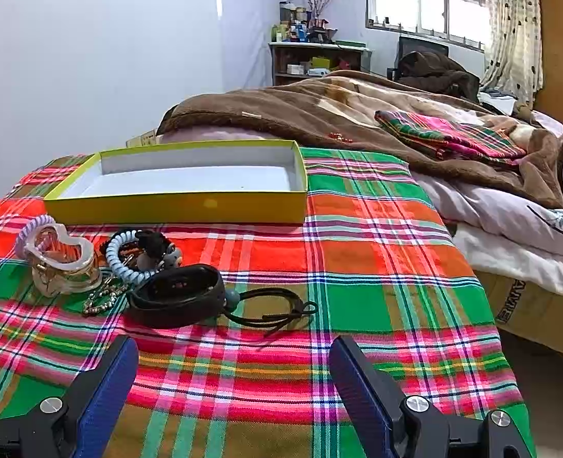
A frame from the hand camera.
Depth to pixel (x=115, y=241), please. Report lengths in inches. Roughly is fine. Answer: It's roughly 9 in from the lens.
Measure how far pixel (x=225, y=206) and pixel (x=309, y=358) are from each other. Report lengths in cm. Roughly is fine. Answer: Estimated: 16 cm.
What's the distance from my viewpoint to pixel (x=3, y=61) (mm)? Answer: Roughly 586 mm from the viewpoint.
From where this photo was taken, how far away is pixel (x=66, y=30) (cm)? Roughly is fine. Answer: That's 76 cm.
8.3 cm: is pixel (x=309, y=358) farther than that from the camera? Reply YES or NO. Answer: YES.
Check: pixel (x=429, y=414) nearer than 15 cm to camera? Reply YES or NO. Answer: YES.
